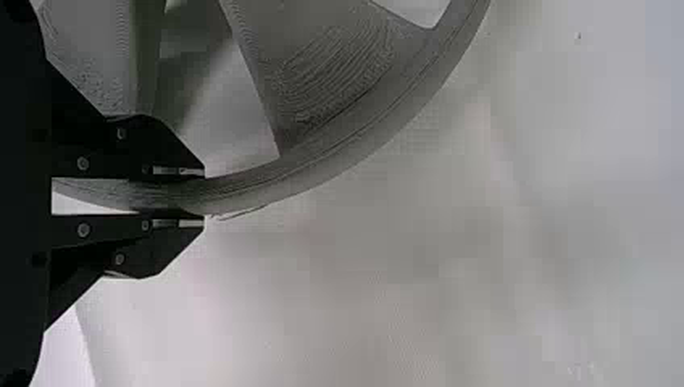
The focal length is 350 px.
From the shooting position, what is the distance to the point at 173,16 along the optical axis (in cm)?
19.3

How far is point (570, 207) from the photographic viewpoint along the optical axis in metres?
0.184

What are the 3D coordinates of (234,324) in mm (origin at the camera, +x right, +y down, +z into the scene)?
(-59, 70, 188)

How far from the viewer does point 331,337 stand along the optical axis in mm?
186

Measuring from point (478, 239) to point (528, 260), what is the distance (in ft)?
0.093

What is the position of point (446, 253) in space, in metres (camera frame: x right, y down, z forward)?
(0.055, 0.031, 0.186)

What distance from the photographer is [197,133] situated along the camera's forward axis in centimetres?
19.3

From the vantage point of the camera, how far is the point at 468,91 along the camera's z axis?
0.626 feet

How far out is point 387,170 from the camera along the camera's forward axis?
190 millimetres

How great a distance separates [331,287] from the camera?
7.37 inches

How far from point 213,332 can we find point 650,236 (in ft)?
0.783

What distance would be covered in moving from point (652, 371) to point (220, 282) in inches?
9.06

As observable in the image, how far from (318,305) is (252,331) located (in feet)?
0.127

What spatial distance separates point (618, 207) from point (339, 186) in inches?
5.87

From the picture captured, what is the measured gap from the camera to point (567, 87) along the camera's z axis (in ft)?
0.620

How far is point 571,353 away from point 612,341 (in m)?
0.022

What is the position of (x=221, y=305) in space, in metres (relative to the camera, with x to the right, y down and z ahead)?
(-0.066, 0.059, 0.189)

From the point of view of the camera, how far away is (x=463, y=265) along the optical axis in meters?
0.185
